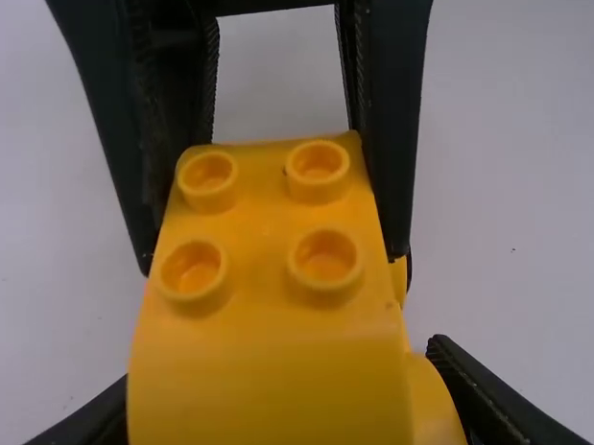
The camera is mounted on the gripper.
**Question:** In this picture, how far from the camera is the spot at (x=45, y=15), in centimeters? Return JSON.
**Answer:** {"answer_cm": 22.7}

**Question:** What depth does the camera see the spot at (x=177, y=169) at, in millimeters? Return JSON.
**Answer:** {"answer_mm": 69}

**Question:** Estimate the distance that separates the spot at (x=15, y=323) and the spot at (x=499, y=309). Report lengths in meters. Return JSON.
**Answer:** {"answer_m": 0.144}

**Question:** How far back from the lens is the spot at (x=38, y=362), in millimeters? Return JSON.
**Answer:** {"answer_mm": 106}

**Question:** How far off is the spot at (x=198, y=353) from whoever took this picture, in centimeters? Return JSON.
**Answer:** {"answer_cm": 4.9}

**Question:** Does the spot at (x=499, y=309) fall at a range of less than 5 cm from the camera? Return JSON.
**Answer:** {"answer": false}

